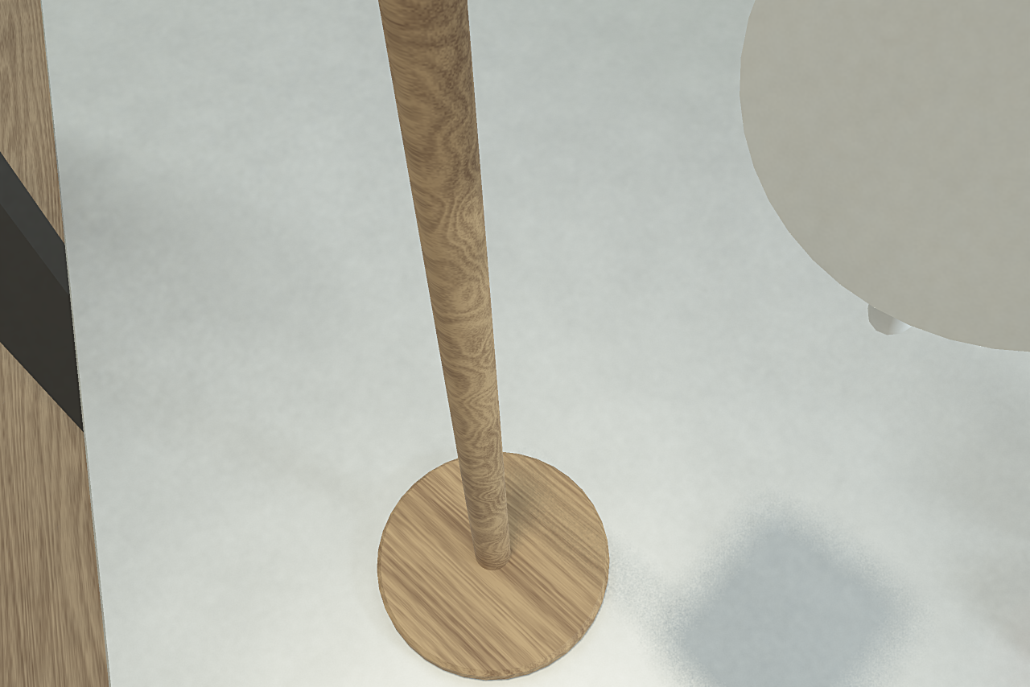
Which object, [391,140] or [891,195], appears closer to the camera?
[891,195]

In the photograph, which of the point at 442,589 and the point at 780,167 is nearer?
the point at 780,167

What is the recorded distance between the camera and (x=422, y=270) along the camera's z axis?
70.2cm

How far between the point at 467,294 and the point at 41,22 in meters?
2.351

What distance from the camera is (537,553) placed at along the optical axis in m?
0.536

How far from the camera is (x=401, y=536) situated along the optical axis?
1.789ft

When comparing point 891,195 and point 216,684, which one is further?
point 216,684

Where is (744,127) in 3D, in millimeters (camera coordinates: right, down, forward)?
(45, -42, 159)

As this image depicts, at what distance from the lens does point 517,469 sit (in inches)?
22.54

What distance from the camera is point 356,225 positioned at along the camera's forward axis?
0.735 metres

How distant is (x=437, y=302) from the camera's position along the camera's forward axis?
1.007 feet

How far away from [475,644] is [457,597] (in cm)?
3.2

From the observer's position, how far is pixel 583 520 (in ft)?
1.800

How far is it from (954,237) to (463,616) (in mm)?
432

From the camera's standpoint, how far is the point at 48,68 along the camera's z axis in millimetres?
885

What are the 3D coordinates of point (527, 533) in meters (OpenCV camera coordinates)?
(0.008, 0.128, 0.544)

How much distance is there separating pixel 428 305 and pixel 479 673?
0.991ft
